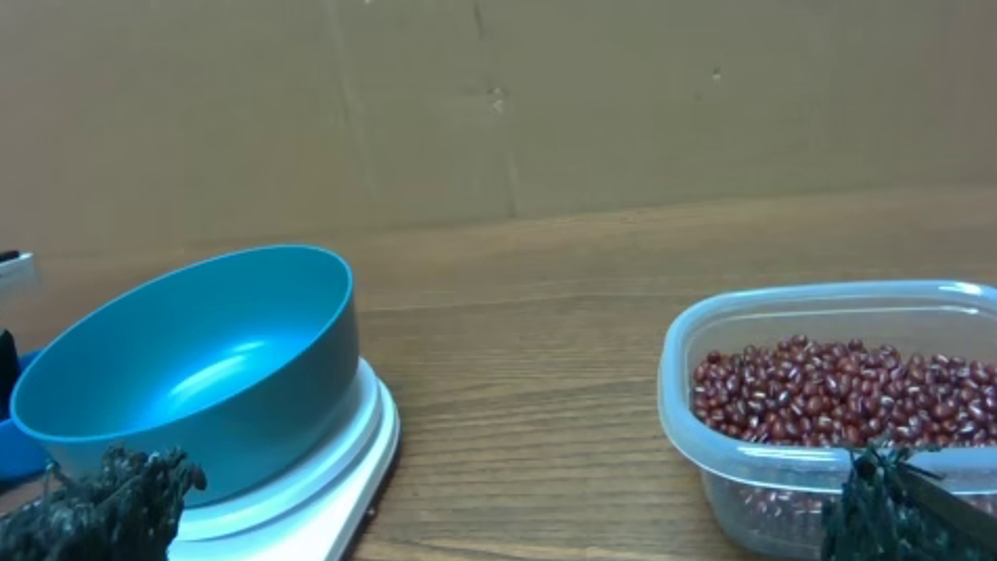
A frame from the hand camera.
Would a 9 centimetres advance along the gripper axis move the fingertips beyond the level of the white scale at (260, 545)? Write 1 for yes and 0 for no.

0

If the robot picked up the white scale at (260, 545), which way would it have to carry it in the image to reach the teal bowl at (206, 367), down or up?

up

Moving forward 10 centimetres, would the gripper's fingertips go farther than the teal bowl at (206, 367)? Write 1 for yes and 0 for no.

0

